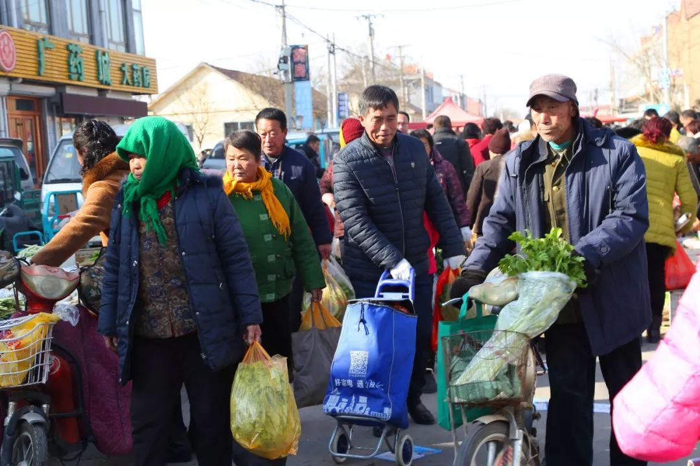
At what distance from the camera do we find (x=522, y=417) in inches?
152

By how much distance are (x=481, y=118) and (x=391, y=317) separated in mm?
28430

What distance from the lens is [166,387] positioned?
4180mm

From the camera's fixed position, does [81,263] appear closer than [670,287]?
Yes

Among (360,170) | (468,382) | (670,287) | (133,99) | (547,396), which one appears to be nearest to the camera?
(468,382)

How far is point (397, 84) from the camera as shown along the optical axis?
75.8 metres

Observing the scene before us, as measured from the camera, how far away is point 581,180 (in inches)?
159

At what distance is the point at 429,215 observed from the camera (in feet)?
19.4

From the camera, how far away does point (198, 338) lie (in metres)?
4.18

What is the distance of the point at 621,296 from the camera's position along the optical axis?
13.2ft

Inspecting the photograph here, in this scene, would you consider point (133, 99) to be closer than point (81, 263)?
No

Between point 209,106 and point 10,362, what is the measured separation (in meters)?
59.6

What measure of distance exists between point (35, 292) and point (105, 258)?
2.31 feet

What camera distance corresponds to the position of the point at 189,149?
4.18 meters

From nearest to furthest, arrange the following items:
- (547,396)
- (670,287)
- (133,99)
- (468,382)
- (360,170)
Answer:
1. (468,382)
2. (360,170)
3. (547,396)
4. (670,287)
5. (133,99)

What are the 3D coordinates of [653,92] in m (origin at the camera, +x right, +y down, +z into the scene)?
(19.89, -9.24, 56.94)

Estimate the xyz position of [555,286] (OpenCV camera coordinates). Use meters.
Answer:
(0.88, 0.23, 3.71)

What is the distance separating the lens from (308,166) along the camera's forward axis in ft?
21.4

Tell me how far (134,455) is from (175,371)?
445mm

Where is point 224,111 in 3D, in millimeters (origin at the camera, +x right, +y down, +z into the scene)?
(-9010, -8731, 62438)

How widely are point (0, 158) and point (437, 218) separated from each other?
8.74 m

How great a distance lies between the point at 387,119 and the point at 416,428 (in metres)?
2.07
